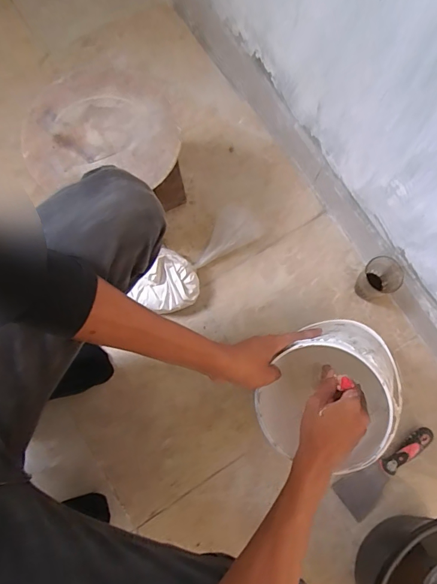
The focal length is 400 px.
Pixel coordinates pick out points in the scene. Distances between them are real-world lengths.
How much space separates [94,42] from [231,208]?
18.75 inches

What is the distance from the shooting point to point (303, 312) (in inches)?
29.17

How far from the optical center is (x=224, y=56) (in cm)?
85.7

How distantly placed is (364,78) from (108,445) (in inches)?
27.37

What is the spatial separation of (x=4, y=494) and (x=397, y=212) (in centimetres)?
64.9

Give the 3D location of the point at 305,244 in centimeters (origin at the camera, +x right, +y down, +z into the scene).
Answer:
(17.1, -8.7, 76.8)

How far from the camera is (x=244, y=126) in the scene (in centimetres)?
81.6

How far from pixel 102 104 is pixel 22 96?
313mm

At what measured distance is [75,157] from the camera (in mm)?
651

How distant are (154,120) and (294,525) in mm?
594

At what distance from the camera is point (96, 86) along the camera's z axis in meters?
0.661

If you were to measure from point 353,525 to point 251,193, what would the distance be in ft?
2.049

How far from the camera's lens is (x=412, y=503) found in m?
0.654

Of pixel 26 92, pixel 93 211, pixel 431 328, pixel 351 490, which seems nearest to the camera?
pixel 93 211

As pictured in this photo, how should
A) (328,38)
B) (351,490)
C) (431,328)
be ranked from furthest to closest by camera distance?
1. (431,328)
2. (351,490)
3. (328,38)

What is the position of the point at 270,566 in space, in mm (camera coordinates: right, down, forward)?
(52, 271, 381)

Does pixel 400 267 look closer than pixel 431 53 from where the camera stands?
No

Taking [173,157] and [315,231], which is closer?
[173,157]

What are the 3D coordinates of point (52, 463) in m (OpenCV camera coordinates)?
(-0.281, 0.297, 0.692)

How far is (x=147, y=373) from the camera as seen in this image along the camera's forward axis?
0.717 metres

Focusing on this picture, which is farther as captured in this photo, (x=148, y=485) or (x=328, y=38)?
(x=148, y=485)

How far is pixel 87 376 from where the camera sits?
0.716 meters

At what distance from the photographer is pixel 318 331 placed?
21.70 inches
